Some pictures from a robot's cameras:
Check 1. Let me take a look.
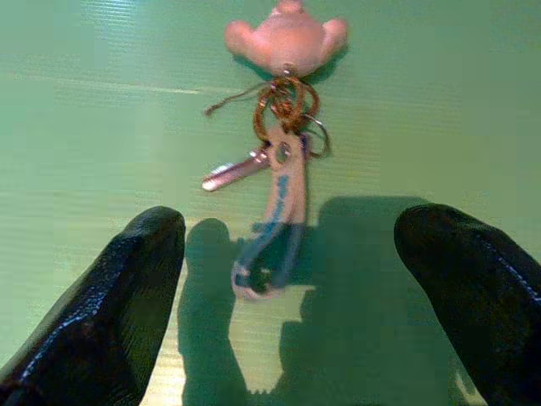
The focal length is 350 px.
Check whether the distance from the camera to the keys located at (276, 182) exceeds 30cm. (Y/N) N
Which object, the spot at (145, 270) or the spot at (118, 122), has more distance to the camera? spot at (118, 122)
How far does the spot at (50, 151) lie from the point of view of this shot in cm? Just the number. 12.7
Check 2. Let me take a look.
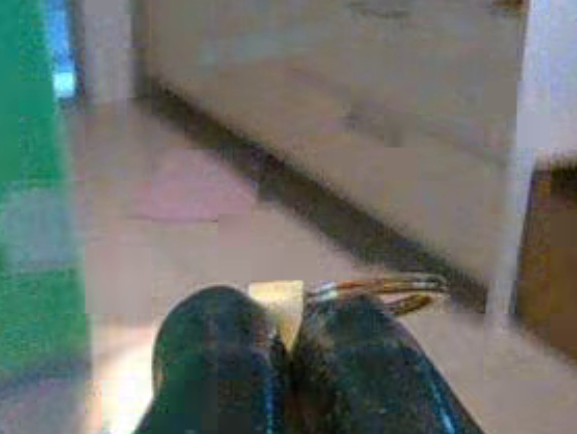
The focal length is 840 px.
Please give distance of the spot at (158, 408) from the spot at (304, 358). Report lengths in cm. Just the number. 1.9
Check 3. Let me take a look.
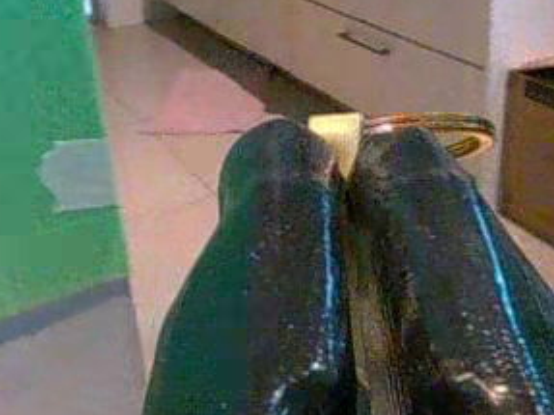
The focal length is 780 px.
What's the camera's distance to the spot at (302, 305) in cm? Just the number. 6.4
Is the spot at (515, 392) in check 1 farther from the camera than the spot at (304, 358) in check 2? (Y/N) N
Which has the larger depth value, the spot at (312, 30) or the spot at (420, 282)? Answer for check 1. spot at (312, 30)
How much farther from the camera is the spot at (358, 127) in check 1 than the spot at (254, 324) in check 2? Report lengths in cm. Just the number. 4.3
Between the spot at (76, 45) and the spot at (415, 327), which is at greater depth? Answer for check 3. spot at (76, 45)
